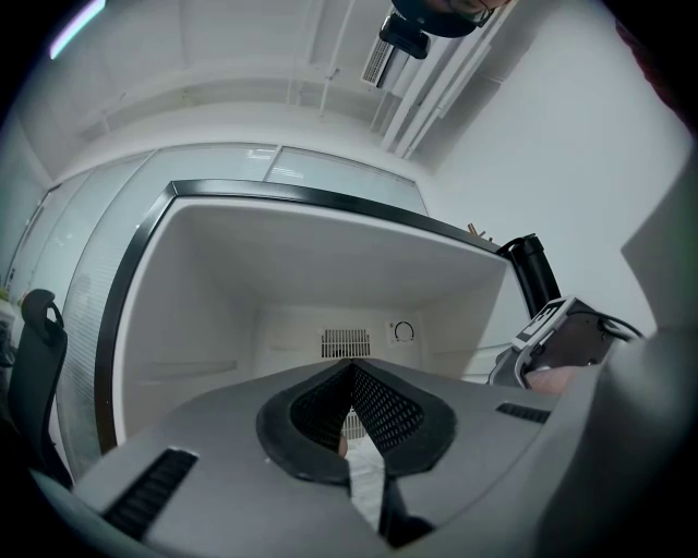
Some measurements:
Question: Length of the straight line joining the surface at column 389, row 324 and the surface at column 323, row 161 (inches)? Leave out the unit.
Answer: 42.5

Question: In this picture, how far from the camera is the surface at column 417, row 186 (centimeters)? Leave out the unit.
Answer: 113.3

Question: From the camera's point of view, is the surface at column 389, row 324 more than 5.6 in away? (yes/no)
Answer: yes

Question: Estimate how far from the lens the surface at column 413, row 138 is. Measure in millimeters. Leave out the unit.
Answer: 1094

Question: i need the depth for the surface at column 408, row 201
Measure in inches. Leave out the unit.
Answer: 39.9

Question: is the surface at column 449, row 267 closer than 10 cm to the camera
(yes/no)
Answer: no

